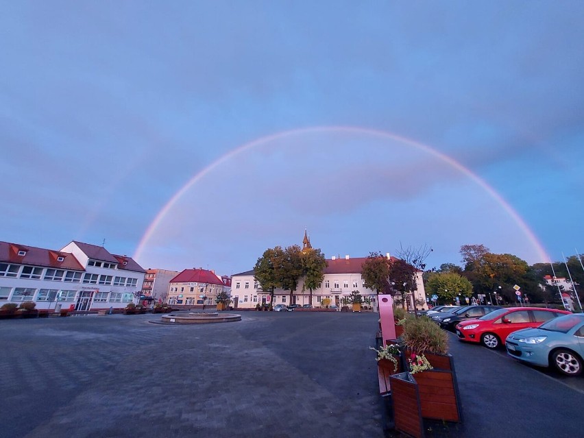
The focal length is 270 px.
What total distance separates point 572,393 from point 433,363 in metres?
3.87

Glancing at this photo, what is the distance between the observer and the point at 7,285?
107 ft

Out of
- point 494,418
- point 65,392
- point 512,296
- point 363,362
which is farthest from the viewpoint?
point 512,296

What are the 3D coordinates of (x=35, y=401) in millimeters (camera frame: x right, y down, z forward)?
(-4777, 3402, 5051)

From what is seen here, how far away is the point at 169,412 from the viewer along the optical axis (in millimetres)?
4590

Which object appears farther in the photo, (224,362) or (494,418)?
(224,362)

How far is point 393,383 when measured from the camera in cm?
373

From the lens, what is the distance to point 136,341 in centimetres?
1209

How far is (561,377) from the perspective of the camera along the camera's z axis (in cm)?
674

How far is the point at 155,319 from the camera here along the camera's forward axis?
2323 cm

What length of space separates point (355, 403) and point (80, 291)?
163ft

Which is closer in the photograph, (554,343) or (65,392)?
(65,392)

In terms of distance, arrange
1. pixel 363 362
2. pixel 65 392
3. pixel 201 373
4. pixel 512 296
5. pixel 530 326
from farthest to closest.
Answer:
pixel 512 296 → pixel 530 326 → pixel 363 362 → pixel 201 373 → pixel 65 392

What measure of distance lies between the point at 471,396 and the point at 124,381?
7471 millimetres

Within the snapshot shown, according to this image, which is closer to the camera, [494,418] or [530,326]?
[494,418]

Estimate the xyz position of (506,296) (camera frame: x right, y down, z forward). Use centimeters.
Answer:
(4597, 1657, 5791)

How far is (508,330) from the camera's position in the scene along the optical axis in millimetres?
10445

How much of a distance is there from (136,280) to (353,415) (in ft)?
183

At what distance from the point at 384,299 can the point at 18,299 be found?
45311 mm

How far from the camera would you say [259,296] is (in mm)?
67500

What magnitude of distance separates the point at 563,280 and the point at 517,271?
1049 inches

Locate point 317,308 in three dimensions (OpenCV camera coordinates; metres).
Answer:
(5.08, 18.23, 54.97)

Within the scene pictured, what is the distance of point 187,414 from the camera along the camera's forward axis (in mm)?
4535
